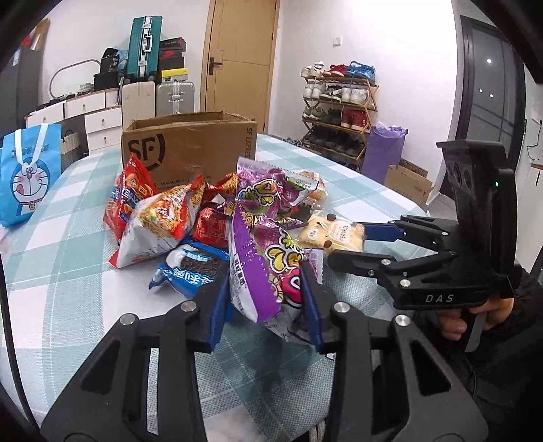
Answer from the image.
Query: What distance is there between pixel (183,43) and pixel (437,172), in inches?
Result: roughly 123.8 in
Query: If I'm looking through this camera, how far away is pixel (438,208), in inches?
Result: roughly 71.4 in
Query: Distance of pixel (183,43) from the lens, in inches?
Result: roughly 70.1 in
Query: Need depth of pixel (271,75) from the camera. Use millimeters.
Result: roughly 2728 mm
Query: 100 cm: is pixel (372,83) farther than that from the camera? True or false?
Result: true
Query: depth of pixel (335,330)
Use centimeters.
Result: roughly 6.8 cm
